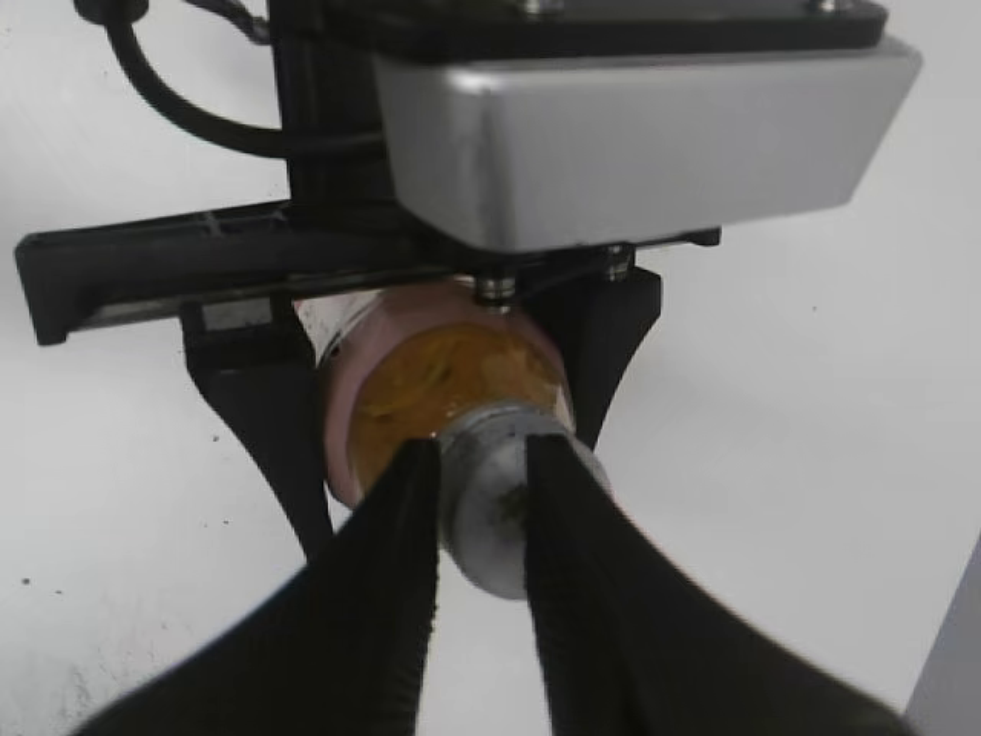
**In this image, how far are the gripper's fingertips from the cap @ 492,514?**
Roughly 0.01 meters

